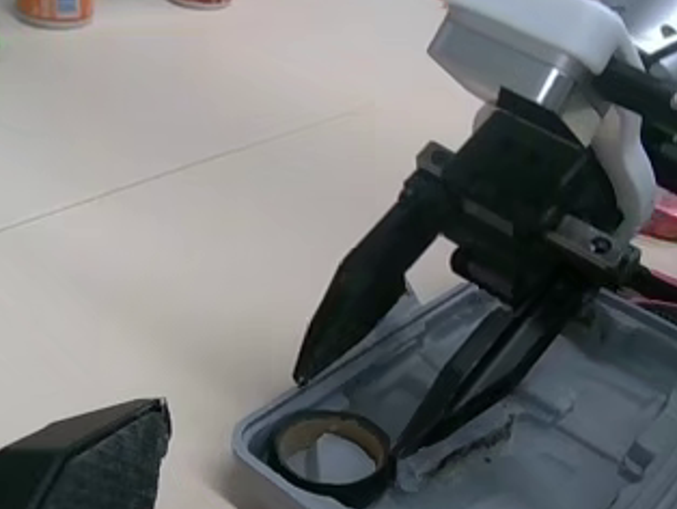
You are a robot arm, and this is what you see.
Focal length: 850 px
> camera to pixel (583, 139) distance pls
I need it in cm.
24 centimeters.
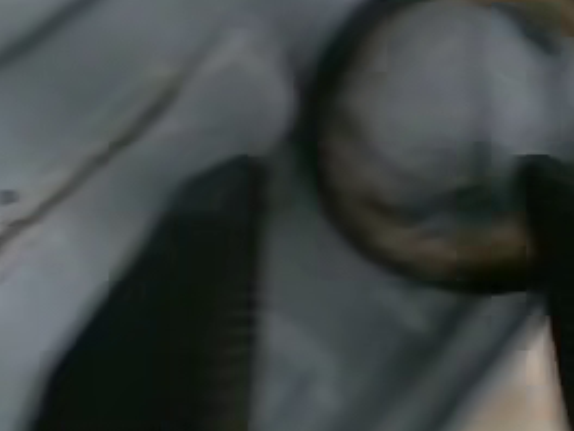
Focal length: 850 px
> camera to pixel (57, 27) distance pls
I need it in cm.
11 centimeters.
